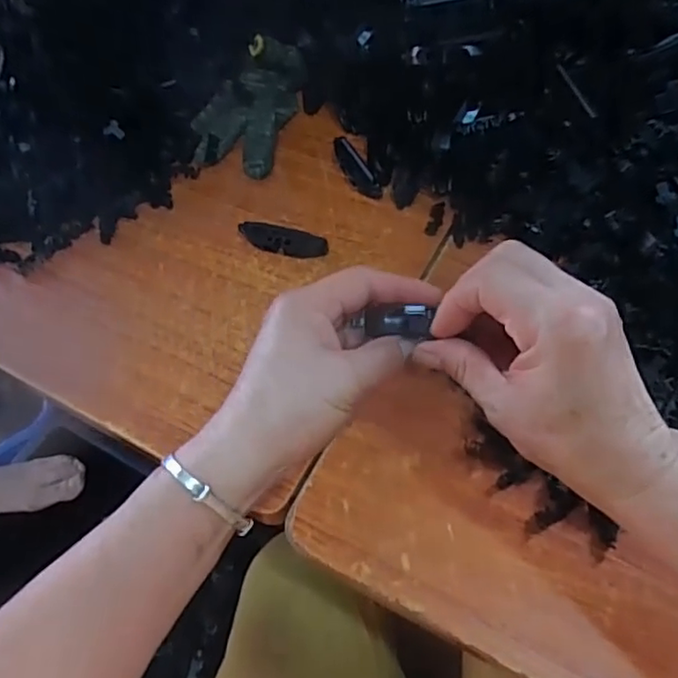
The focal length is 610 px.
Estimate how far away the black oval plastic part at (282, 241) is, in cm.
52.5
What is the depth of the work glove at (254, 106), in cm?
60.0
